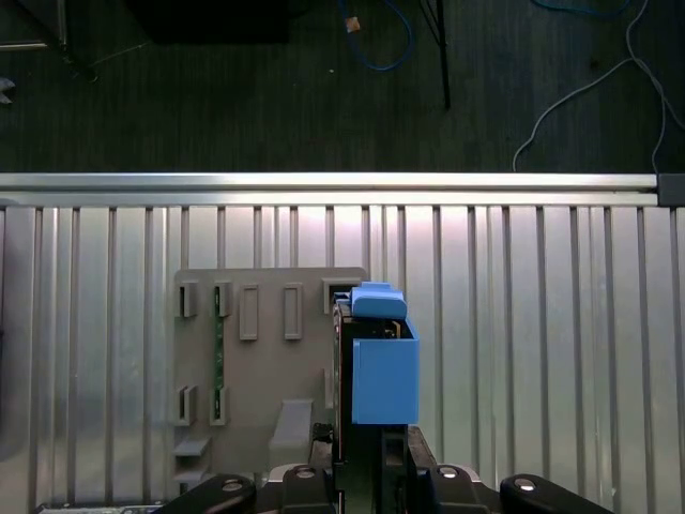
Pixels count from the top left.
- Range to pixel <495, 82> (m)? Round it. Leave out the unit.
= 1.31
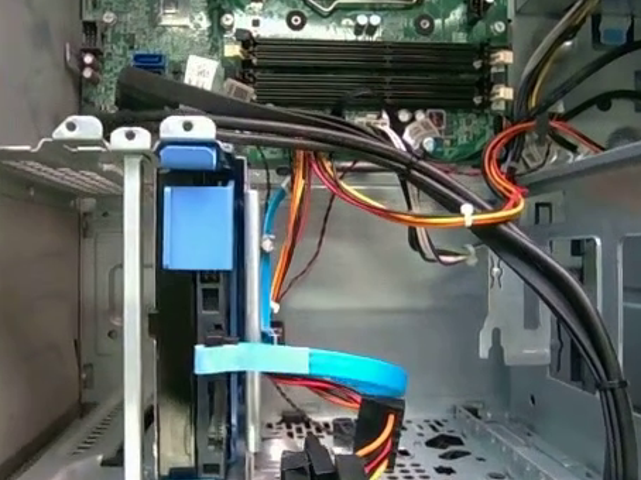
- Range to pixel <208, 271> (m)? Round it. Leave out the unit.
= 0.18
